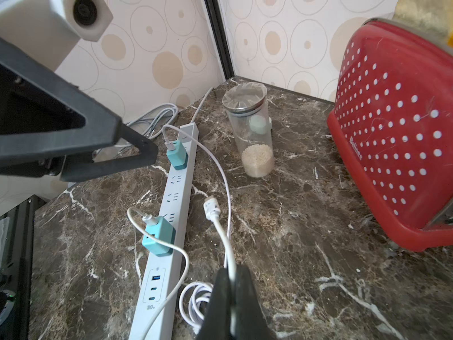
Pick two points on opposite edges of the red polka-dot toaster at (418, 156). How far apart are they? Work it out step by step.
True span ≈ 22.8 cm
Opposite edges: (406, 28), (427, 247)
Span in the image = √((427 - 406)² + (247 - 28)²) = 220 px
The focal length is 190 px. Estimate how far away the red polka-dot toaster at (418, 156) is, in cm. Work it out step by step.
Distance = focal length × true span / span in the image = 190 × 22.8 / 220 = 19.7 cm
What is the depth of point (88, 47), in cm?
48.7
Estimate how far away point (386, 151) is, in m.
0.229
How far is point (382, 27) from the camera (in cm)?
22.8
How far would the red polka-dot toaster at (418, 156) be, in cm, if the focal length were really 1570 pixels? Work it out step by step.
Distance = focal length × true span / span in the image = 1570 × 22.8 / 220 = 162.7 cm
